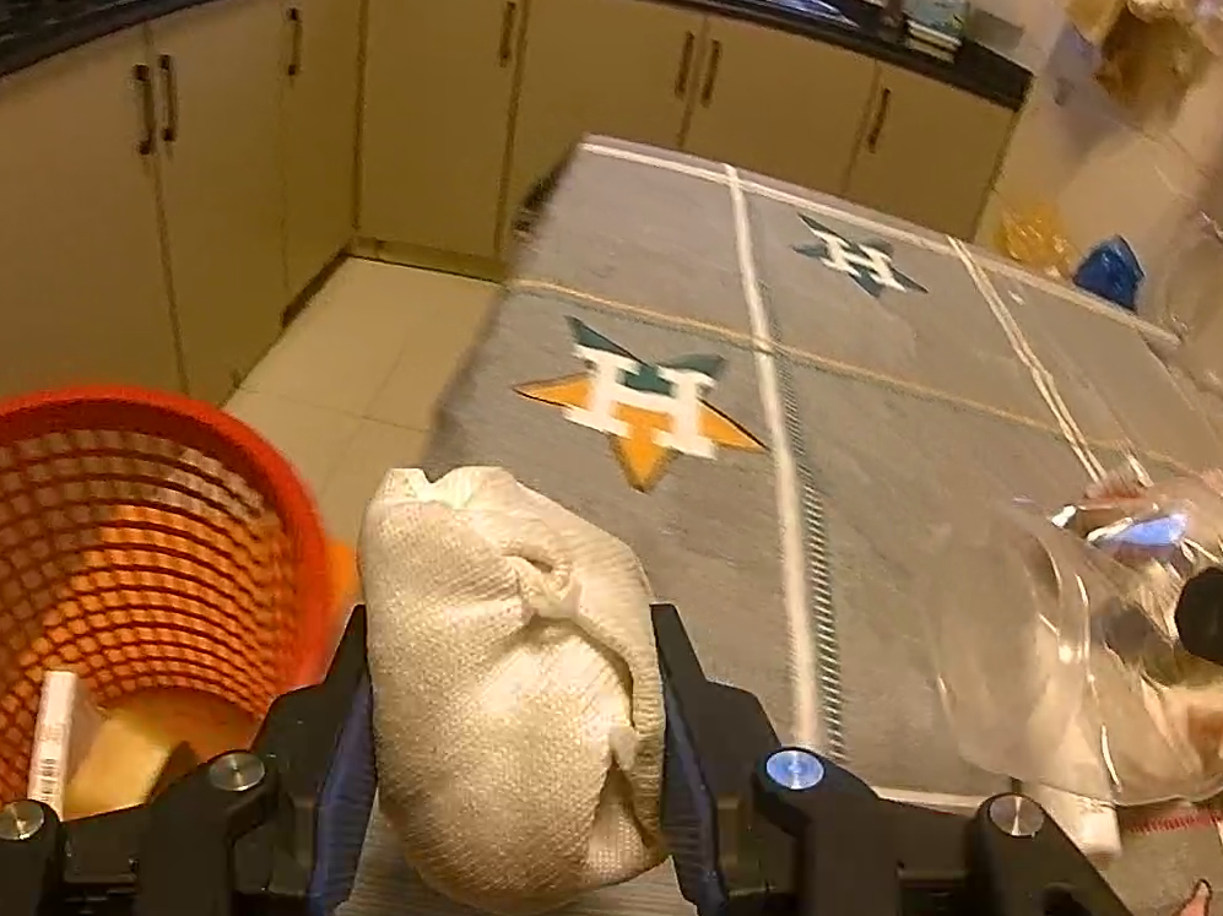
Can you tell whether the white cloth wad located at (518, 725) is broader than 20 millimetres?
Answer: yes
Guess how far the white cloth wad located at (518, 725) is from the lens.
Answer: roughly 0.090 metres
